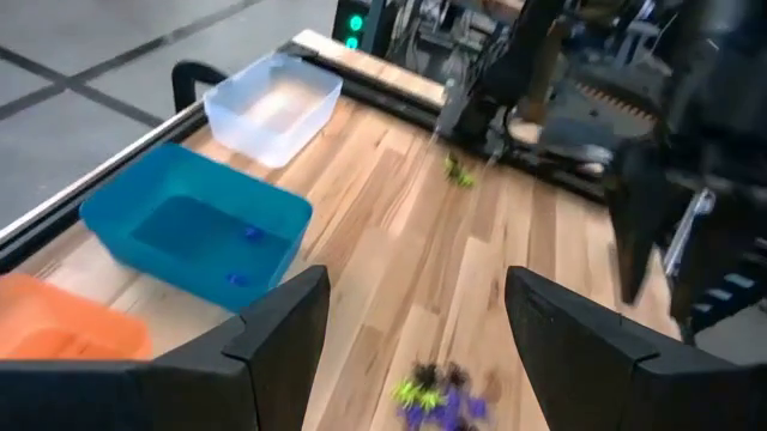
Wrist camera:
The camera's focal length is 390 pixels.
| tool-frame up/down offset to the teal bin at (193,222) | Down by 9.7 centimetres. |
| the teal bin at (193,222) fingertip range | 39.8 centimetres. |
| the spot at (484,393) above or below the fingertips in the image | Below. |
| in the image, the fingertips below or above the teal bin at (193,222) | Below. |
